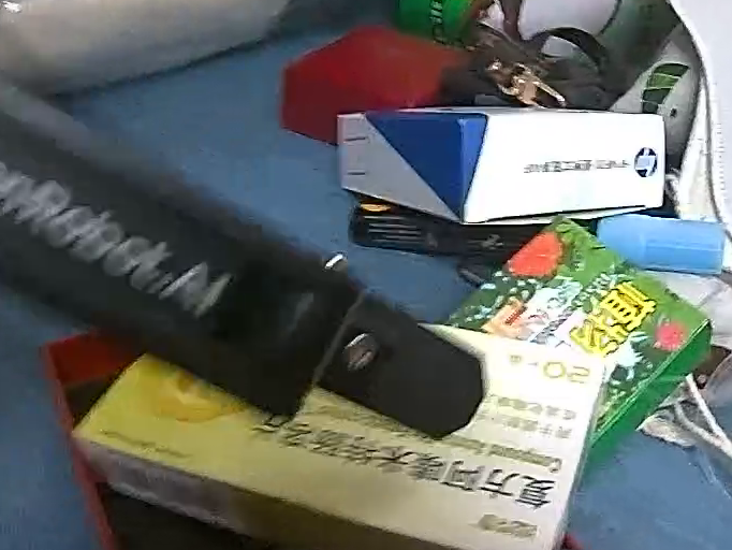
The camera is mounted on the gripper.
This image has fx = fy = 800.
Does the left half of the photo contain less or more of the green packet at (568, 292) than the right half? -> Less
After a left-right mirror of this image, would the green packet at (568, 292) sit in the right or left half? -> Left
